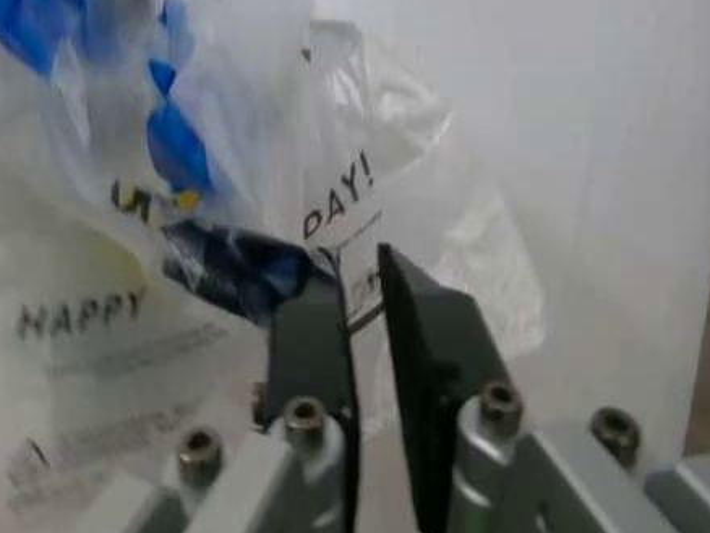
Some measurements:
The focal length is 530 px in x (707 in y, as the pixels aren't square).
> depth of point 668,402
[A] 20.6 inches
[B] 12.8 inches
[A]
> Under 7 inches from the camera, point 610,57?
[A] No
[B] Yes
[A]
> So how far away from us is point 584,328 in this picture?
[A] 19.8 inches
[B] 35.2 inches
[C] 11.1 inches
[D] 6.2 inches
[A]
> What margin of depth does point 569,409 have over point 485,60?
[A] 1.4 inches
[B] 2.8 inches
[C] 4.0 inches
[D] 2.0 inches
[B]
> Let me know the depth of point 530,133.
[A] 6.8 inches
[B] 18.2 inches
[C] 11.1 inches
[B]
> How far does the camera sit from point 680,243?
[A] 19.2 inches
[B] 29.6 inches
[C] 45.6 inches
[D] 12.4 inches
[A]
